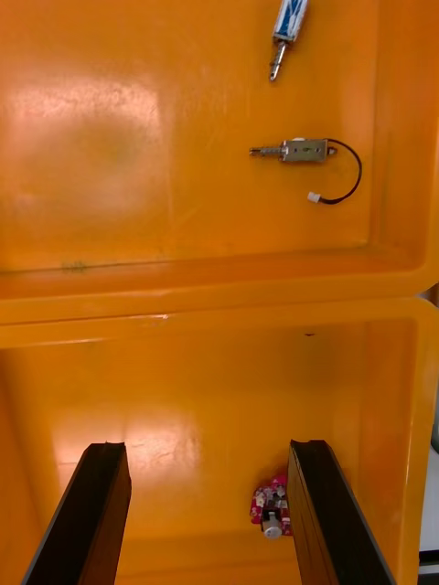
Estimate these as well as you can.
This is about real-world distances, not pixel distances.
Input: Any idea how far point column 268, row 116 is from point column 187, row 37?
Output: About 7 cm
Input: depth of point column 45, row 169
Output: About 25 cm
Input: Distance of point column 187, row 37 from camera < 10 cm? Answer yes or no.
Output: No
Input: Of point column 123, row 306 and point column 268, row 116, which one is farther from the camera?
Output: Point column 268, row 116
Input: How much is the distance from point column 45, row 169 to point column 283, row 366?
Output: About 24 cm
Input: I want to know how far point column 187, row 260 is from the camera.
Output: About 27 cm
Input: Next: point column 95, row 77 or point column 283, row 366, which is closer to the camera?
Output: Point column 95, row 77
